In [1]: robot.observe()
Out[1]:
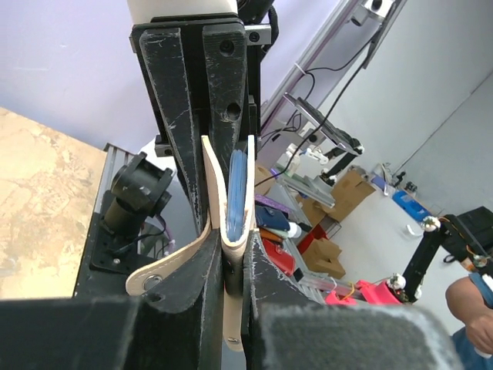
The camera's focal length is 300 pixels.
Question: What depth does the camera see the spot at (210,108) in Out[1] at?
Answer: 0.5 ft

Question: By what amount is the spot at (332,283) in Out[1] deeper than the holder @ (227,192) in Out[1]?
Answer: 2.3 ft

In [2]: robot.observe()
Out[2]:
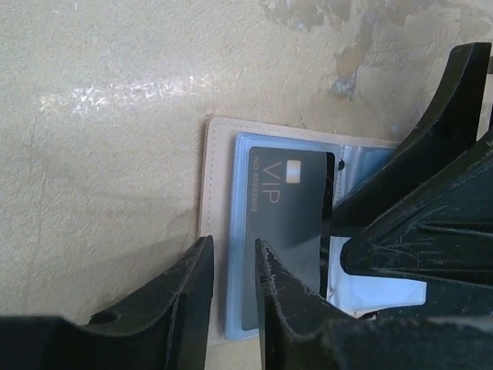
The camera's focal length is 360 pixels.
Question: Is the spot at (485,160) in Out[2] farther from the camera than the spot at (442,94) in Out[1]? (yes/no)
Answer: No

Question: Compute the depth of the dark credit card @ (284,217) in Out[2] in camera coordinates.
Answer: 0.6 ft

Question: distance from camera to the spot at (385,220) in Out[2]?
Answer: 0.5 ft

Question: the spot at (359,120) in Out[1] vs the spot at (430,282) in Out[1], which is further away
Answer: The spot at (359,120) in Out[1]

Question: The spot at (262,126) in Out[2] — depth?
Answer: 0.6 ft

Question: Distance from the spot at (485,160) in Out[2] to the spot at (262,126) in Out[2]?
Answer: 0.3 ft

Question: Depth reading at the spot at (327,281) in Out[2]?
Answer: 0.6 ft

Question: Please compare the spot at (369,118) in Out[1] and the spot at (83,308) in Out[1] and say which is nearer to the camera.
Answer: The spot at (83,308) in Out[1]

